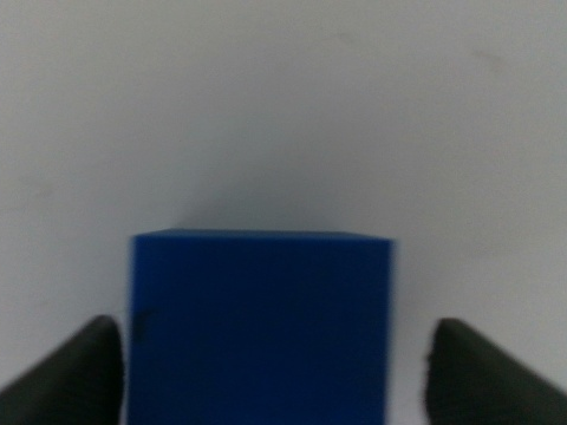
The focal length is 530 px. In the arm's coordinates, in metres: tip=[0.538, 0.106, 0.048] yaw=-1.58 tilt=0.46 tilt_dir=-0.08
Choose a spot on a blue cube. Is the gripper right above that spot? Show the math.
Blue cube: pixel (261, 302)
Where the gripper would land: (272, 359)
Gap right in the image: about -0.003 m
Gap up in the image: about 0.013 m
Image right, in the arm's axes = (cos(yaw), sin(yaw)) = (cos(-1.58), sin(-1.58)) = (-0.009, -1.000)
Image up, in the arm's axes = (-sin(yaw), cos(yaw)) = (1.000, -0.009)
Move = gap right * image right + gap up * image up = -0.003 * (-0.009, -1.000) + 0.013 * (1.000, -0.009) = (0.013, 0.003) m
Target = tip + move = (0.538, 0.106) + (0.013, 0.003) = (0.551, 0.109) m
Distance to move = sqrt(0.013^2 + 0.003^2) = 0.013 m
Lined up (within 0.02 m)? 0.013 < 0.02, so yes
